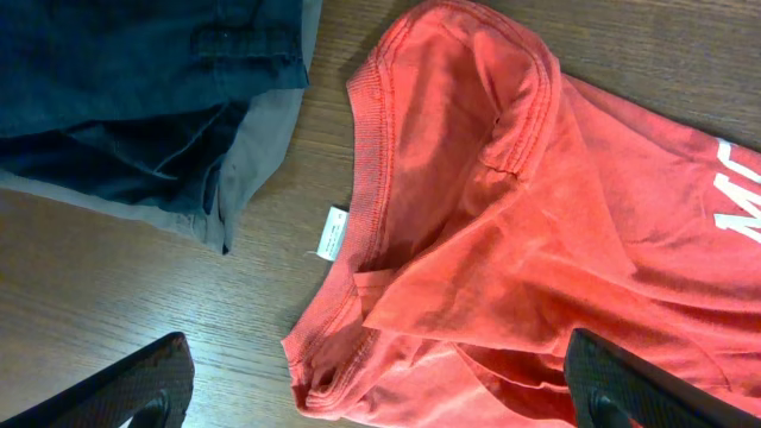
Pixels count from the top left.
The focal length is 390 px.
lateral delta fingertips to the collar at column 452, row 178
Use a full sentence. The arm's lateral step to align the jaws with the collar at column 452, row 178 is 40 mm right.
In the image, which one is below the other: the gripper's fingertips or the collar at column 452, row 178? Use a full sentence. The gripper's fingertips appear below the collar at column 452, row 178 in the image.
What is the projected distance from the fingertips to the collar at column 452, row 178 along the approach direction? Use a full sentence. The forward distance from the fingertips along the gripper's axis to the collar at column 452, row 178 is 133 mm.
